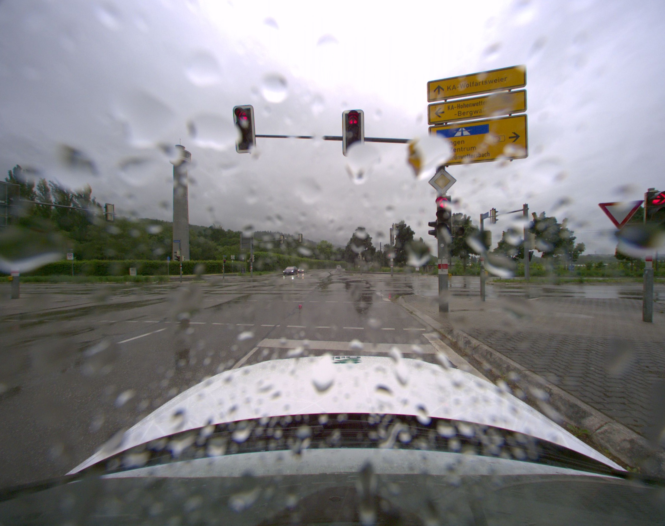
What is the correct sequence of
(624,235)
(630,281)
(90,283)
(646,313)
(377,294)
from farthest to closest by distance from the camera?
1. (624,235)
2. (90,283)
3. (630,281)
4. (377,294)
5. (646,313)

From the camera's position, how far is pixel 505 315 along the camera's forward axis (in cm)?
693

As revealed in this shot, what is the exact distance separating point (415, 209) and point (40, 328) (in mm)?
10818

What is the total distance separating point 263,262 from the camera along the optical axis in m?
49.3

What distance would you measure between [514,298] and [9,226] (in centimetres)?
2506

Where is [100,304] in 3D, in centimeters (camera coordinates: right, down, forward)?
(-1030, 183, 1083)

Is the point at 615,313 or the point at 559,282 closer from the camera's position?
the point at 615,313

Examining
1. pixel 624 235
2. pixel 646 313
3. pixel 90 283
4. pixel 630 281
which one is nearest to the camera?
pixel 646 313

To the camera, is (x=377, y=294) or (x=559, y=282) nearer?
(x=377, y=294)

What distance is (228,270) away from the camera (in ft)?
175

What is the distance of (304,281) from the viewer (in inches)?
916

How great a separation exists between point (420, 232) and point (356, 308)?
3220mm

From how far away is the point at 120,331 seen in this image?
5.92 meters

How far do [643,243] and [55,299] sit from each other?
58.4 meters

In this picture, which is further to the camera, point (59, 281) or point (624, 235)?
point (624, 235)

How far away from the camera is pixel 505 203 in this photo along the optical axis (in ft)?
23.8

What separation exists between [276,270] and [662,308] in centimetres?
5127

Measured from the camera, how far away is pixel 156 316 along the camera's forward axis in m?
7.62

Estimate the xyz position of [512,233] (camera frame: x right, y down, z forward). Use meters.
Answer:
(34.85, -5.48, 49.57)

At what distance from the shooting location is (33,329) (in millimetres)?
6416

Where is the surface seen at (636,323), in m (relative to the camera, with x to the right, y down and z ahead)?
(7.50, 1.53, 6.22)

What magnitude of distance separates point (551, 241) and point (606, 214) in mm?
37554

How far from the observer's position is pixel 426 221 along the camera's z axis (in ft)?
26.0
